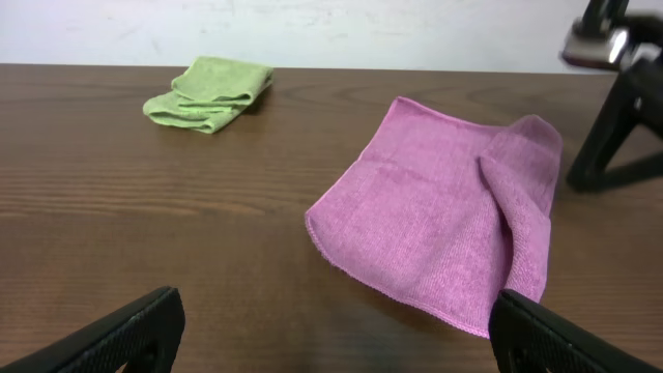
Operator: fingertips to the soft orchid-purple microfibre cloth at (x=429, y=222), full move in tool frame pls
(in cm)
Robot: 9.2 cm to the right, 10.1 cm down, 20.6 cm forward.
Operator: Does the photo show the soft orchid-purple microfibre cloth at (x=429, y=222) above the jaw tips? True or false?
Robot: True.
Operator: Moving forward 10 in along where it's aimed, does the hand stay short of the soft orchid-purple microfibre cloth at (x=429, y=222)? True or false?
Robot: False.
